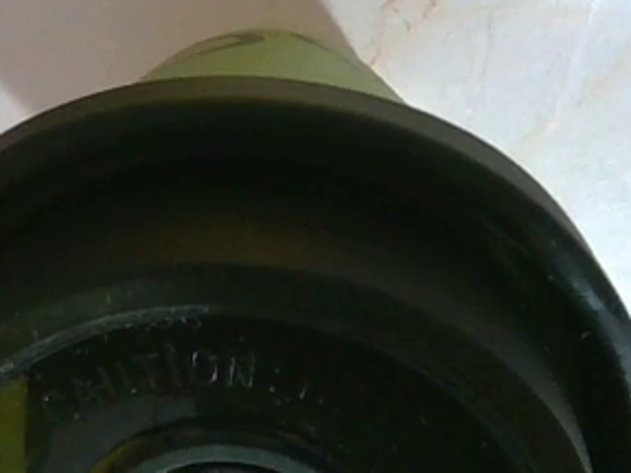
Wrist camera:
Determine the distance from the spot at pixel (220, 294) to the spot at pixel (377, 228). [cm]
~1.7 centimetres
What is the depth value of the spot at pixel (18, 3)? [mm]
~177 millimetres
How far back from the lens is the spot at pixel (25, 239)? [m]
~0.079 metres
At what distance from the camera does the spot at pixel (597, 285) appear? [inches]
~3.4 inches
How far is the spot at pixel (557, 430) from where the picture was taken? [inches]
~3.0 inches
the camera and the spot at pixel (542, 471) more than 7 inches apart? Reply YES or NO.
NO
